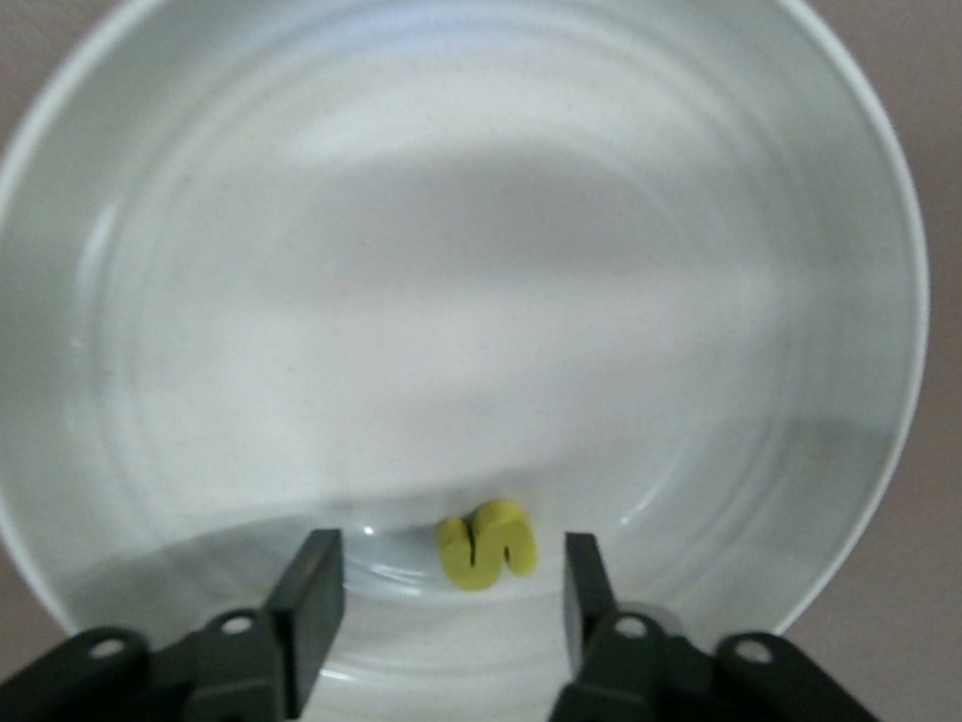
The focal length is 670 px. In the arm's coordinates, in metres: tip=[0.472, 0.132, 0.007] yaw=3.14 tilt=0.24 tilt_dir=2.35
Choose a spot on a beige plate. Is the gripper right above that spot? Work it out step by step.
Beige plate: at (153, 130)
Where the gripper would land: (455, 563)
Offset right in the image: about -0.055 m
Offset up in the image: about 0.104 m
Image right, in the arm's axes = (cos(yaw), sin(yaw)) = (cos(3.14), sin(3.14)) = (-1.000, 0.002)
Image up, in the arm's axes = (-sin(yaw), cos(yaw)) = (-0.002, -1.000)
Move = offset right * image right + offset up * image up = -0.055 * (-1.000, 0.002) + 0.104 * (-0.002, -1.000) = (0.055, -0.104) m
Goal = tip + move = (0.472, 0.132) + (0.055, -0.104) = (0.527, 0.028) m
Length of the move = sqrt(0.055^2 + (-0.104)^2) = 0.118 m
Lined up (within 0.02 m)? 0.118 >= 0.02, so no
